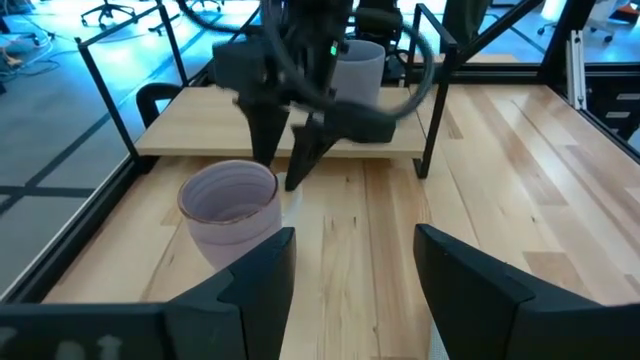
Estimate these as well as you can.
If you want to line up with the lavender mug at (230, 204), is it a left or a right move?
Should be left.
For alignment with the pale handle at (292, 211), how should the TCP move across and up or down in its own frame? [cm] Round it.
In the tool frame, pointing the fingers straight at the pale handle at (292, 211) calls for a shift of 5 centimetres to the left and 12 centimetres down.
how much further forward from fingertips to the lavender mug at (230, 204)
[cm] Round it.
Roughly 20 centimetres ahead of the tips.
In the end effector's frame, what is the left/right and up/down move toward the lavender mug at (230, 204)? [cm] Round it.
Move 10 centimetres to the left and 8 centimetres down.
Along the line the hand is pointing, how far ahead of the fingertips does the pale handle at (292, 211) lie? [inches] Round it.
Looks like 11 inches.
